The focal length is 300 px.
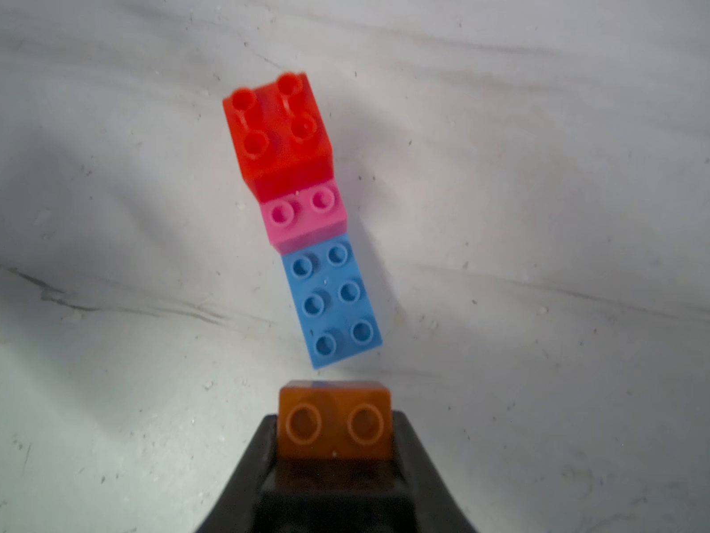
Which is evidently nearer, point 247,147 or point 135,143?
point 247,147

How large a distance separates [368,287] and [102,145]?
0.163 meters

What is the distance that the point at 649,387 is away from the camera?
153mm

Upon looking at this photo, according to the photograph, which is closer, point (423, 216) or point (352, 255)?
point (352, 255)

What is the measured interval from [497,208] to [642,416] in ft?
0.361

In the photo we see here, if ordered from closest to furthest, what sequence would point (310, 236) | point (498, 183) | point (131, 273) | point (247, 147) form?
point (247, 147)
point (310, 236)
point (131, 273)
point (498, 183)

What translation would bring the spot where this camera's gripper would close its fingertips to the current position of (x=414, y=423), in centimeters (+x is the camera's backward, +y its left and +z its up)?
(-4.6, -3.4, -1.9)

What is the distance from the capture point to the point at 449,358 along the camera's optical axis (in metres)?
0.148

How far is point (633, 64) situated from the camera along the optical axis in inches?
7.19

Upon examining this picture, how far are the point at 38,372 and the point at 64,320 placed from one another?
0.024 metres

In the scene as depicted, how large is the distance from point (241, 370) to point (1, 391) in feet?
0.378

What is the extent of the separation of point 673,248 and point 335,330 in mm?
177

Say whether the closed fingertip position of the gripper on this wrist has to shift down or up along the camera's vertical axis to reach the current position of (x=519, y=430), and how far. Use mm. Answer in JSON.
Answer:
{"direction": "down", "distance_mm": 21}

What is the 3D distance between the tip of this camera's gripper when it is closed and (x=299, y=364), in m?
0.051

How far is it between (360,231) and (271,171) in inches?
2.62

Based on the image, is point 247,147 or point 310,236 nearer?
point 247,147

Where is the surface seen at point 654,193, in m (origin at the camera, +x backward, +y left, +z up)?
(-0.170, -0.156, 0.036)

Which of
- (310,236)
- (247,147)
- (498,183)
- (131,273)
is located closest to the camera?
(247,147)

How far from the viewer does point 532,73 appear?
0.583ft

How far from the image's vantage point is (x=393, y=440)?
81mm

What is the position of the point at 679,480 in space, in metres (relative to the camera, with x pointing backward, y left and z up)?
(-0.147, -0.143, -0.088)

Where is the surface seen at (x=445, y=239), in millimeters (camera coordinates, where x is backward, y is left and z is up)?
(-158, -46, 13)

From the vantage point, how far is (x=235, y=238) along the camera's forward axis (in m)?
0.150

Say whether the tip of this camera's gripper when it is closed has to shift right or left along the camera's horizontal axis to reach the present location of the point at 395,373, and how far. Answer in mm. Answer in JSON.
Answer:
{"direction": "right", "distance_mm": 26}

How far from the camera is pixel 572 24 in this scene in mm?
185

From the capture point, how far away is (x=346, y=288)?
5.10 inches

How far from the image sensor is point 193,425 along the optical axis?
5.29 inches
